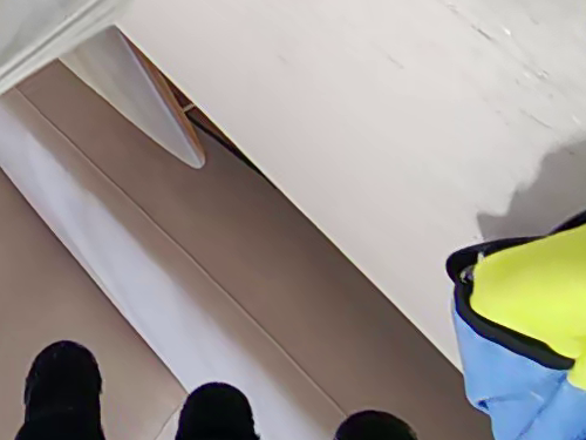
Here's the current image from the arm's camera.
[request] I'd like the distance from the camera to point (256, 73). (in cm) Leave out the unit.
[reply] 41.5
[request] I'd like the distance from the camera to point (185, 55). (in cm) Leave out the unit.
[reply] 48.7
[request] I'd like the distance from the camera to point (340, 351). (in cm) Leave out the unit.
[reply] 54.7
